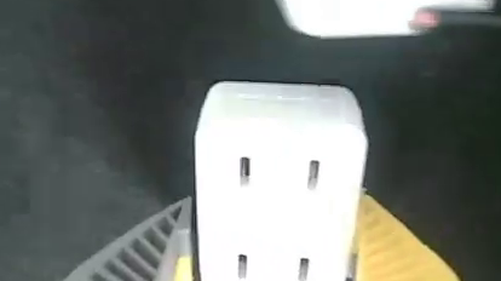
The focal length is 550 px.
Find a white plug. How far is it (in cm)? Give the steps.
Location: (280, 148)
Opposite edges: (197, 206), (357, 206)
Apparent size = 357 - 197 = 160 px
True size ≈ 3.0 cm
Depth = focal length · true size / apparent size = 550 · 3.0 / 160 = 10.3 cm
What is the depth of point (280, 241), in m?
0.11
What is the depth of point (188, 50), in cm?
10.6
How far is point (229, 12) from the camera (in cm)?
10.3
